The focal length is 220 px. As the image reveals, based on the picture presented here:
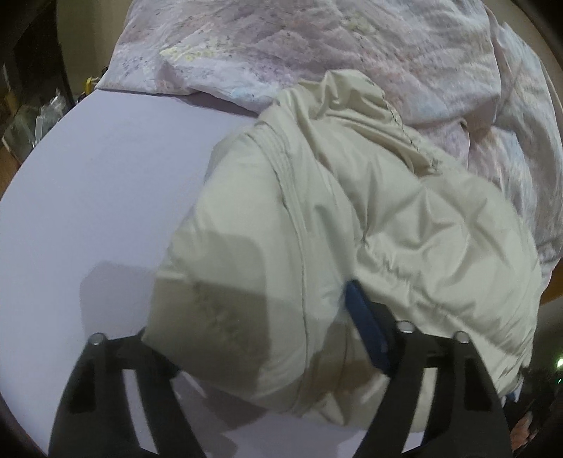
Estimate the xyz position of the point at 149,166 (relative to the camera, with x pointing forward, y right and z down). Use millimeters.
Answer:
(161, -116, -56)

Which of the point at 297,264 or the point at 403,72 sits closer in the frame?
the point at 297,264

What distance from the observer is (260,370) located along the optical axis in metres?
0.070

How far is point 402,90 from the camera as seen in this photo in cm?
16.7

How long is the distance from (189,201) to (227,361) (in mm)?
126

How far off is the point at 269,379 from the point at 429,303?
0.097 metres

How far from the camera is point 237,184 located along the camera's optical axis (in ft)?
0.276

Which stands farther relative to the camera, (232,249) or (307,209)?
(307,209)

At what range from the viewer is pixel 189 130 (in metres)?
0.188

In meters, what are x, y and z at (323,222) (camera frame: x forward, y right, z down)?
(0.101, 0.020, -0.003)

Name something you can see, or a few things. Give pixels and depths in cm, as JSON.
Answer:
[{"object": "puffy cream jacket", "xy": [352, 229], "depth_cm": 10.8}, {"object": "rumpled floral quilt", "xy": [316, 46], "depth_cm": 15.8}]

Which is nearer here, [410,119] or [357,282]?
[357,282]

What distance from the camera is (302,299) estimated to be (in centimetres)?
8.5

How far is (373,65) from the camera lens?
0.518 ft

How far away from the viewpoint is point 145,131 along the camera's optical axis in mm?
176

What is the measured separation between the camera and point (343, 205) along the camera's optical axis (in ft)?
0.350

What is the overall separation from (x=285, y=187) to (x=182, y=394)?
143 millimetres

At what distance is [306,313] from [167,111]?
0.245 metres
